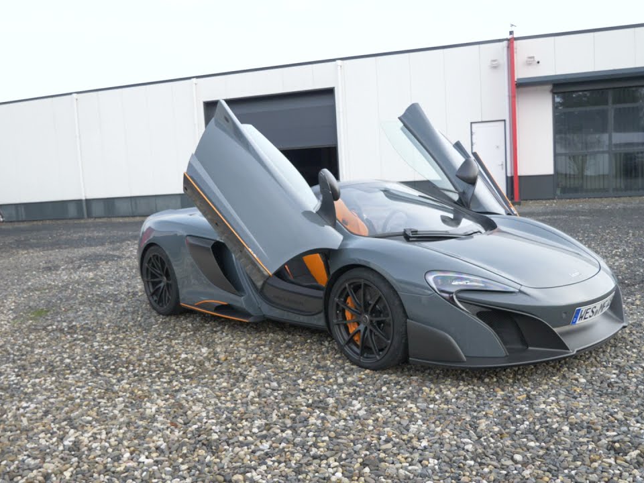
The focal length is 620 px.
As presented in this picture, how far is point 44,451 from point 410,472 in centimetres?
182

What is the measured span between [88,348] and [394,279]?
2656 millimetres

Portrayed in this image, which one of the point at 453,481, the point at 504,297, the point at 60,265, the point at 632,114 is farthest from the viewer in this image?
the point at 632,114

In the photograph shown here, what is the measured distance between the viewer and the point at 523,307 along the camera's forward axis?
345 centimetres

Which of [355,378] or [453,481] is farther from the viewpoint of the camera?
[355,378]

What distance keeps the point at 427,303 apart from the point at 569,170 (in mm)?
15914

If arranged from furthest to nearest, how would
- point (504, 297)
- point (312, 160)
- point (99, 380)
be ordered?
point (312, 160) > point (99, 380) > point (504, 297)

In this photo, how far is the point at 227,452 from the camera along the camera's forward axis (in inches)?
117

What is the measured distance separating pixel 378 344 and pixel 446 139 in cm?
224

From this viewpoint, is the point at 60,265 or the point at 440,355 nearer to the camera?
the point at 440,355

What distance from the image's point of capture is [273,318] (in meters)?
4.70

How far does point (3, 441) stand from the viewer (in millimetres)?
3225

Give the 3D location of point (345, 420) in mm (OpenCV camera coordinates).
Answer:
(122, 948, 3267)

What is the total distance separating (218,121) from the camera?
4557 mm

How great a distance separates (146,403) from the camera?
12.0ft

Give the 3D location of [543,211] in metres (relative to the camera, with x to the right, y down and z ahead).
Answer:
(5.44, -0.74, 15.25)

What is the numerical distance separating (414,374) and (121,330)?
2799mm

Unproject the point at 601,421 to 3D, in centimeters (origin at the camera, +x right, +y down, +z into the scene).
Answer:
(139, 89, 308)

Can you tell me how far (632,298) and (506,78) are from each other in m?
13.6

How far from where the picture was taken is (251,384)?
12.7ft

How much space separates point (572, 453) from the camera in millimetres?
2779

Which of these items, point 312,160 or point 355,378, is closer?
point 355,378

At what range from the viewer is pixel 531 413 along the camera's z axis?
3.22 m
